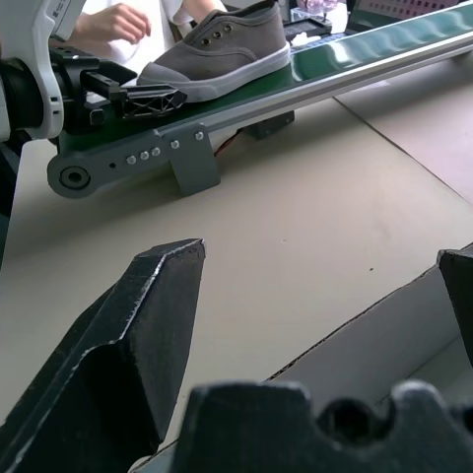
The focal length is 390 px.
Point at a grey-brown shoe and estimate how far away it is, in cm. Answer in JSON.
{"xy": [238, 46], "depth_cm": 35.8}
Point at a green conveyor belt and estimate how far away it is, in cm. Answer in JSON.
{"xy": [451, 27], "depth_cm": 46.2}
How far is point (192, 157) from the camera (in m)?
0.35
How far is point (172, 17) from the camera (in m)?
0.84
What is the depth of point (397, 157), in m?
0.41
